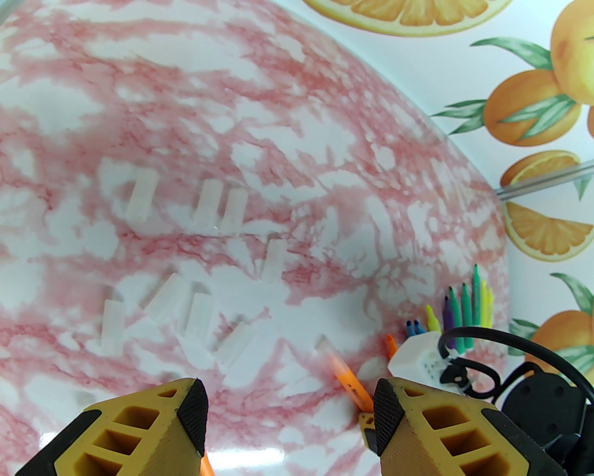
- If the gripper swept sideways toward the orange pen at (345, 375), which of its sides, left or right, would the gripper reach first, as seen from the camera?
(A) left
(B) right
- A
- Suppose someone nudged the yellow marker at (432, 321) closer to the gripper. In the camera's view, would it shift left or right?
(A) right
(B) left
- B
